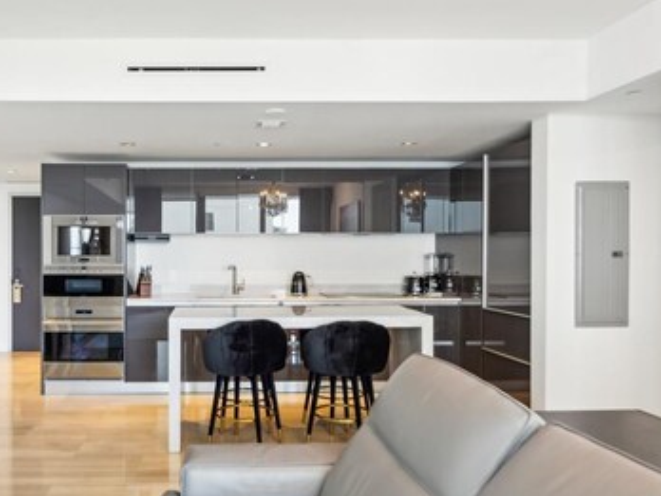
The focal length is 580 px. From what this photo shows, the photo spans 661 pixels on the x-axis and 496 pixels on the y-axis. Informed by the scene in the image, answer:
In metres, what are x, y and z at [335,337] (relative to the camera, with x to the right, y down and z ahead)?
(0.01, 0.62, 4.06)

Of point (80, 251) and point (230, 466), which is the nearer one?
point (230, 466)

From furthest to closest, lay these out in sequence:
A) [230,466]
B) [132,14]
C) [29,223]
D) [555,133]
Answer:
[29,223], [555,133], [132,14], [230,466]

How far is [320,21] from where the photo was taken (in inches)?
138

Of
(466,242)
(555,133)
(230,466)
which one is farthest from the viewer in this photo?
(466,242)

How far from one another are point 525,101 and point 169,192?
3.38 m

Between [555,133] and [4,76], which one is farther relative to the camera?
[555,133]

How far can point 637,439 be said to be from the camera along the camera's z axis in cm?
197

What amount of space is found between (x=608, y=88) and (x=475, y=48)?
2.66ft

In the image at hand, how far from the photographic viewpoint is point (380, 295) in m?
6.33

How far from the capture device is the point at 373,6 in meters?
3.35

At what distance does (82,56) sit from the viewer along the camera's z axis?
3.50 metres

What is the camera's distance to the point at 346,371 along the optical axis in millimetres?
4082

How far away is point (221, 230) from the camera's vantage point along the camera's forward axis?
19.4 ft

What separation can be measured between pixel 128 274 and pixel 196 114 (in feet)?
7.62

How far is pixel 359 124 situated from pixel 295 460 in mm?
3032

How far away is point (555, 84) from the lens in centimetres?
411

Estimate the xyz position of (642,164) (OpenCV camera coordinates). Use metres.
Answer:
(2.18, -0.59, 4.70)

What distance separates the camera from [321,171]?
6.20 m

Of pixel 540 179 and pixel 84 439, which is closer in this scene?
pixel 84 439

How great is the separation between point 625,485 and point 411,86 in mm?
3213

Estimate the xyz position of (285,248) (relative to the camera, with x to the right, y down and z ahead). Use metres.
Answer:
(-0.53, 0.00, 6.45)

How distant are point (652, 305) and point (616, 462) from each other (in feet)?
13.0
